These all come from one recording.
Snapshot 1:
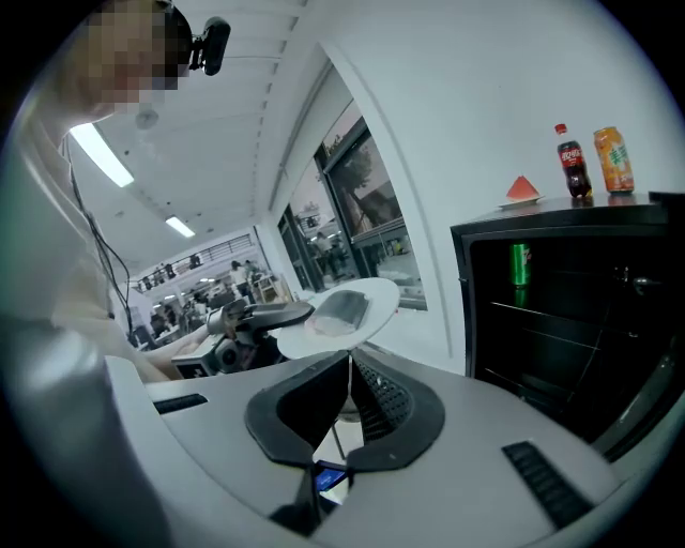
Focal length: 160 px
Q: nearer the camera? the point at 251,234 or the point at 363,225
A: I'd say the point at 363,225.
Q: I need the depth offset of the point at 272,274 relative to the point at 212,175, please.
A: Just about 7.7 feet.
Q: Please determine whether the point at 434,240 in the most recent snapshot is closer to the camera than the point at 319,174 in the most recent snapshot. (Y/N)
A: Y
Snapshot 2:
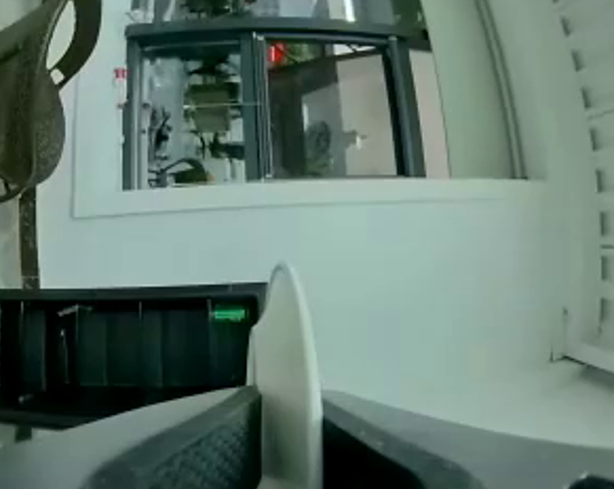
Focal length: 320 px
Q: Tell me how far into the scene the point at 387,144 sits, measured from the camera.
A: Maybe 5.4 feet.
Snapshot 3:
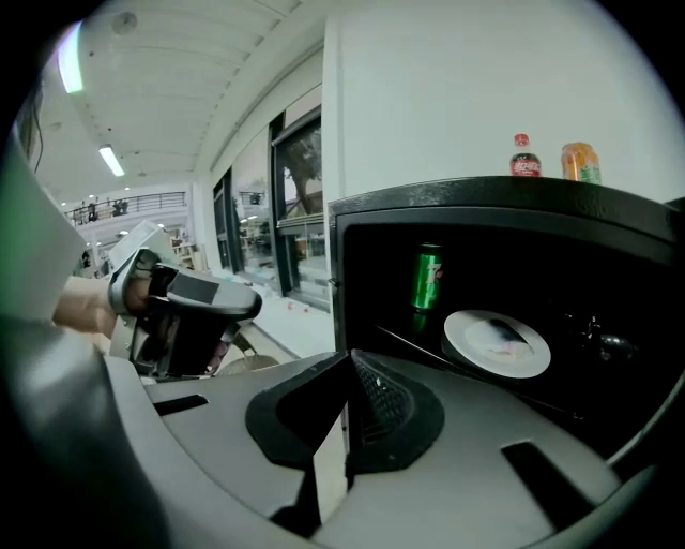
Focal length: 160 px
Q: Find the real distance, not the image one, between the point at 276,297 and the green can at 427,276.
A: 4.9 feet
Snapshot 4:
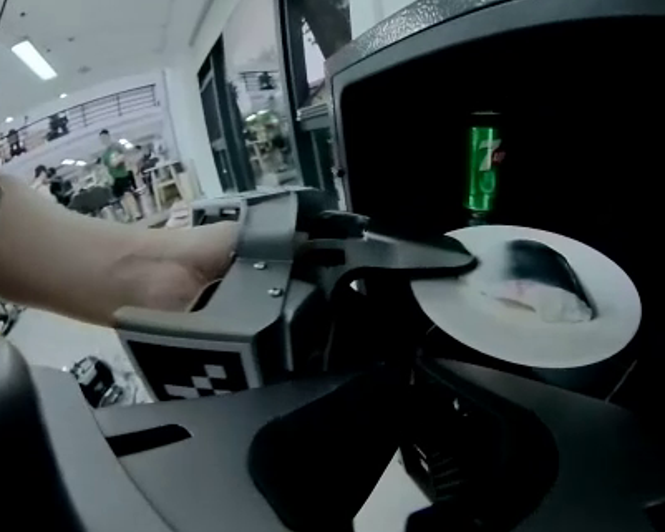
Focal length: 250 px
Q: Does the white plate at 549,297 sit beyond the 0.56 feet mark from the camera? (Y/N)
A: N
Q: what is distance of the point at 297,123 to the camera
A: The camera is 4.5 feet from the point at 297,123.
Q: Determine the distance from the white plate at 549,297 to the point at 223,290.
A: My estimate is 0.5 feet.
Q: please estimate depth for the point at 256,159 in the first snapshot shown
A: That's 6.8 feet.
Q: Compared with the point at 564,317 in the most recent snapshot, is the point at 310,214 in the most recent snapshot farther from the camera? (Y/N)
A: Y
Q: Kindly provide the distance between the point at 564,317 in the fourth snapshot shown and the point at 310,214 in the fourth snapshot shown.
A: approx 0.5 feet
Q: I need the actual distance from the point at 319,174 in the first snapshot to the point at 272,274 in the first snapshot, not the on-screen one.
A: ~11.0 feet
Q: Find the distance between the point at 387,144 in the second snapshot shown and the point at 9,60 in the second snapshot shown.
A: About 5.3 feet apart.
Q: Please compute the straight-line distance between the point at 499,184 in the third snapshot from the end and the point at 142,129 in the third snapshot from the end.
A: About 6.0 feet.
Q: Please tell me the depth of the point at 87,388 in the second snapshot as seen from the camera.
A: Close to 3.0 feet.
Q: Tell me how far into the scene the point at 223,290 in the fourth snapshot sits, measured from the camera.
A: 0.3 feet from the camera.
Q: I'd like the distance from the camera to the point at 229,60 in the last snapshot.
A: I'd estimate 6.3 feet.
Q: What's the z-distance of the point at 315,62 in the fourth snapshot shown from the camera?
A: Maybe 3.6 feet.
